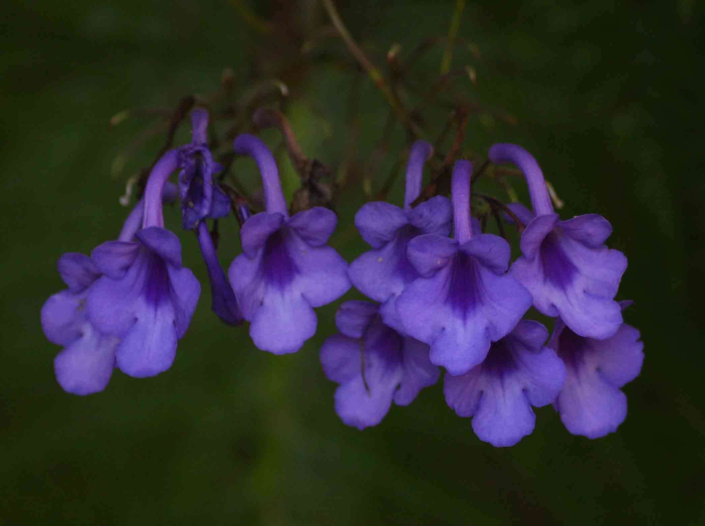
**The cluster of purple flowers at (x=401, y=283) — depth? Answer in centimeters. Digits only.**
21.4

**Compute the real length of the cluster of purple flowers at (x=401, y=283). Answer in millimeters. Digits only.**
117

